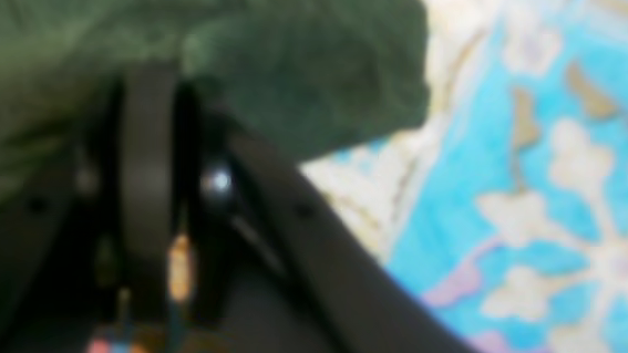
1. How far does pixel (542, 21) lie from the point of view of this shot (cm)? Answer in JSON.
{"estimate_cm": 15.3}
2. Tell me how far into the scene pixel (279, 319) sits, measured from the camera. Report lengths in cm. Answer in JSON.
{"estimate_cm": 8.1}
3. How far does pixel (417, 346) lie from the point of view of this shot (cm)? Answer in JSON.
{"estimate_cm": 6.6}
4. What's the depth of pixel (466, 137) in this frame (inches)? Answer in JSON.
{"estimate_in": 6.1}
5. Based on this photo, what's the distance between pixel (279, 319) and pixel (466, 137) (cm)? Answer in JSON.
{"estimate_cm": 8.8}
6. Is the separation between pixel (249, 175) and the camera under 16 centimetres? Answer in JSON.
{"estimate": true}
